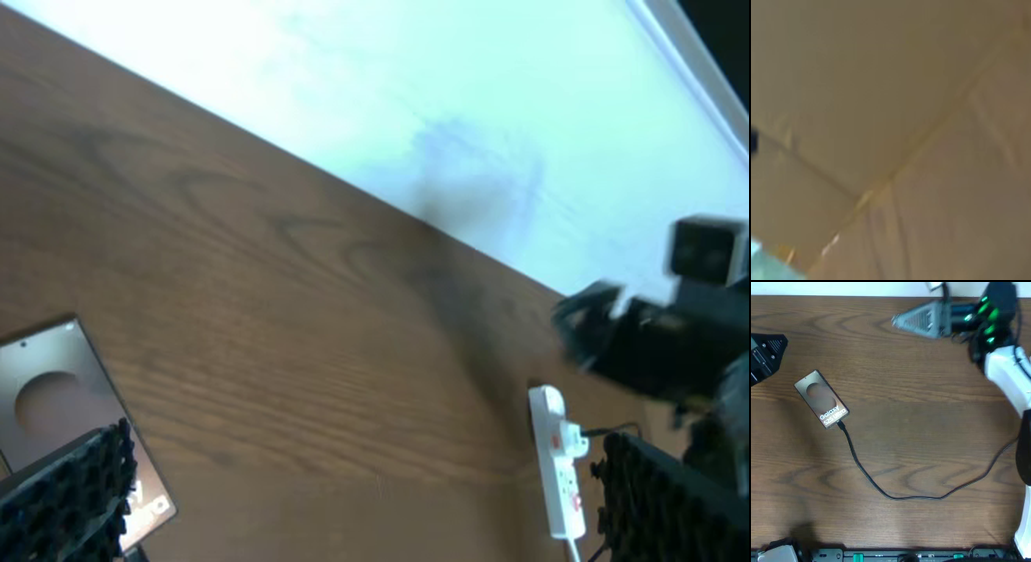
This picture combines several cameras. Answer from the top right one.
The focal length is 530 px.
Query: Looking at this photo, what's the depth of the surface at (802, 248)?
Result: 101.1 centimeters
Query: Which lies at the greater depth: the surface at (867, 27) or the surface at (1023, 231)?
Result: the surface at (867, 27)
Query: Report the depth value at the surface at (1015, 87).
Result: 78.5 centimeters
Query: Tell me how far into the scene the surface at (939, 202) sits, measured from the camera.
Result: 76.2 centimeters
